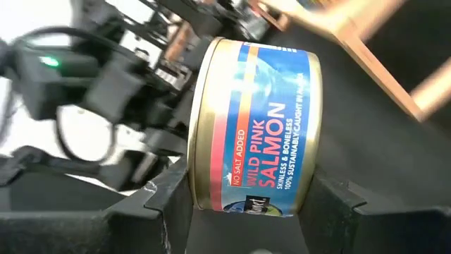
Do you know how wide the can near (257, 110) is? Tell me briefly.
Around 4.4 cm, I'd say.
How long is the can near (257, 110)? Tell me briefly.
It comes to about 6.7 cm.
